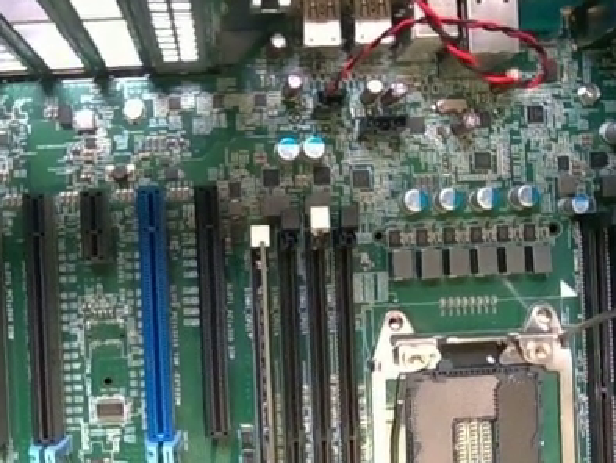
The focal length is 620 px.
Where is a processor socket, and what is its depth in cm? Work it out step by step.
Location: (479, 448)
Edge pixels: (371, 429), (574, 422)
Size in pixels = sqrt((574 - 371)**2 + (429 - 422)**2) = 203 px
Actual size ~ 7.7 cm
Distance = focal length * actual size / size in pixels = 620 * 7.7 / 203 = 23.5 cm
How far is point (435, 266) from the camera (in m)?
0.22
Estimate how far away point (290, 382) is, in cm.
22.6
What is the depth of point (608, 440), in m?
0.23
